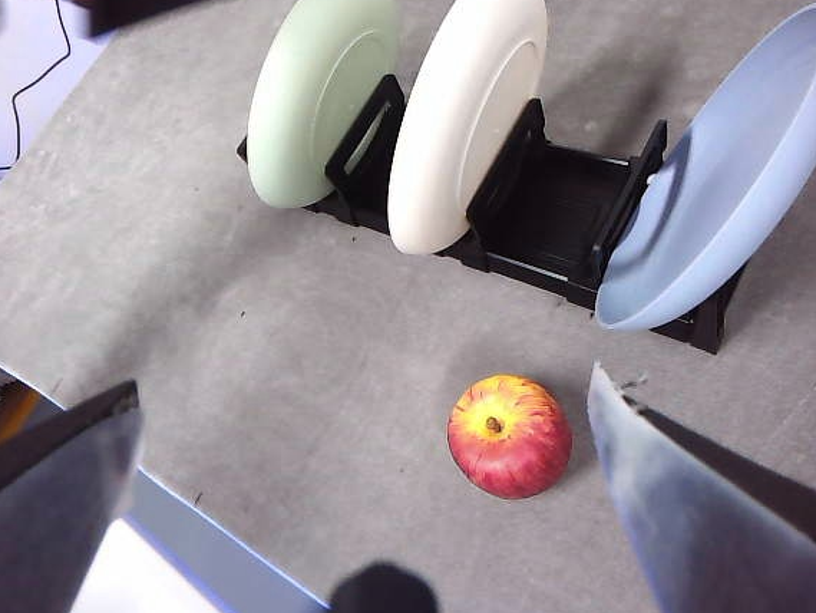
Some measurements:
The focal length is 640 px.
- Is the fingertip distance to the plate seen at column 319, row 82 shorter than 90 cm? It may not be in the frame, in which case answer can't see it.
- yep
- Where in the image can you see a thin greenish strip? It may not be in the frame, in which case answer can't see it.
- can't see it
